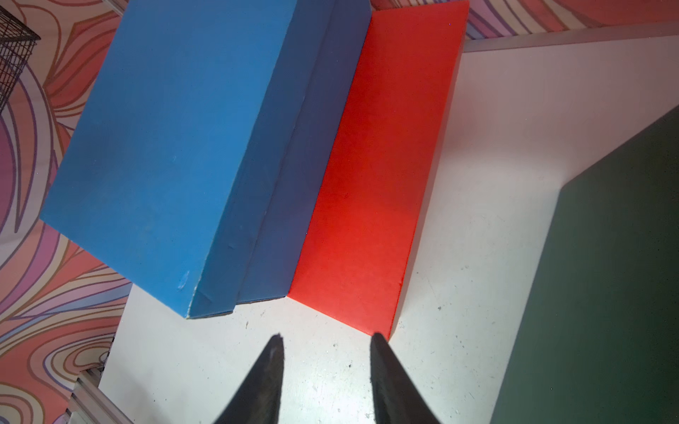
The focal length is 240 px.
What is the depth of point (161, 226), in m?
0.176
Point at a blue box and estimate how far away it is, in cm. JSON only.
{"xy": [220, 90], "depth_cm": 18.8}
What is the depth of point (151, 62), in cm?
23.5
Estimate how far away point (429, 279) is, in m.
0.314
